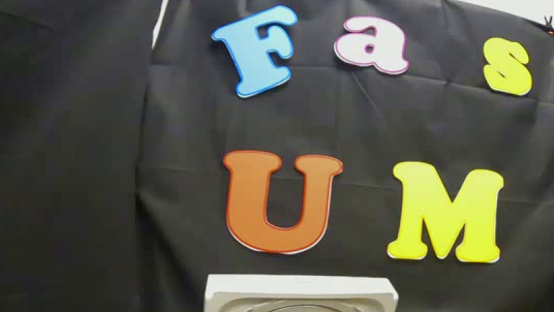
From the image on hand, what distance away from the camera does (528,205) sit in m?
0.748

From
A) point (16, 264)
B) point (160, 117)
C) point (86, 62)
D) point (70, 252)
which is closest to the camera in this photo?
point (16, 264)

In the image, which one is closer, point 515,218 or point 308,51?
point 515,218

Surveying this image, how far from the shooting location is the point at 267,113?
0.939 meters

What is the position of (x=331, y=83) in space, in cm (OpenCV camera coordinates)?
(15.4, -24.5, 93.4)

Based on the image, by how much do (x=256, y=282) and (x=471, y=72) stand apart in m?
0.928

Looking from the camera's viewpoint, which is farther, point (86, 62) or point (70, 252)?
point (86, 62)

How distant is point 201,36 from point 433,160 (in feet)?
2.714

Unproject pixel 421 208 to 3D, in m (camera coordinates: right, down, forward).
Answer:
(0.390, 0.147, 0.821)

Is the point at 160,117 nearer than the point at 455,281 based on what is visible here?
No

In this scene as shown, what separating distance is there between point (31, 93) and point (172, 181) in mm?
488

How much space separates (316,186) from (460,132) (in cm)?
45.1

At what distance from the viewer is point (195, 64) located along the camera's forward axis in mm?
982

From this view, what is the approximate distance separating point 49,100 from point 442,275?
1124 mm

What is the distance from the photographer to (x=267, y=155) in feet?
2.991

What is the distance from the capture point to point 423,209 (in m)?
0.819

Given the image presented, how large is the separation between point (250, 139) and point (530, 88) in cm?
90.2

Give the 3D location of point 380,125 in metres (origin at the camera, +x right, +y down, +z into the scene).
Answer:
(0.287, -0.105, 0.892)

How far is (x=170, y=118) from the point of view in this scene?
3.102ft

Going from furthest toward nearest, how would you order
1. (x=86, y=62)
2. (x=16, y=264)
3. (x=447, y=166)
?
(x=447, y=166) > (x=86, y=62) > (x=16, y=264)

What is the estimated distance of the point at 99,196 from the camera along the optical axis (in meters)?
0.767

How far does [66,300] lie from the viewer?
0.610 metres

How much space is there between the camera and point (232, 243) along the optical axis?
87.1cm
